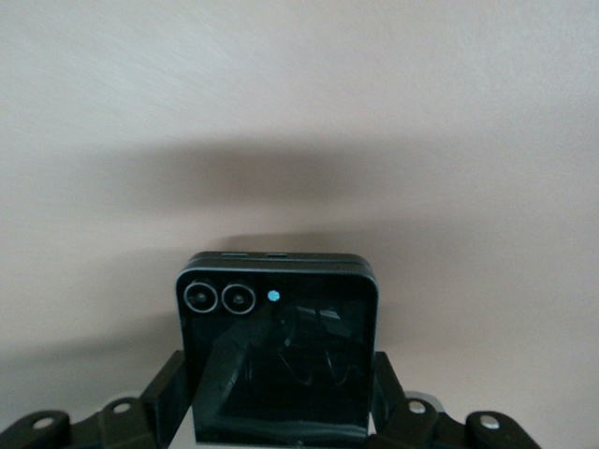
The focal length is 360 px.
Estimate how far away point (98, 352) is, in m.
0.183
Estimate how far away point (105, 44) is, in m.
0.146
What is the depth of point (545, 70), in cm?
17.9
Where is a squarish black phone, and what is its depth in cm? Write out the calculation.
Location: (277, 325)
Edge pixels: (184, 348), (373, 351)
Apparent size = √((373 − 184)² + (351 − 348)²) = 189 px
Actual size ≈ 6.9 cm
Distance = focal length × actual size / apparent size = 360 × 6.9 / 189 = 13.1 cm
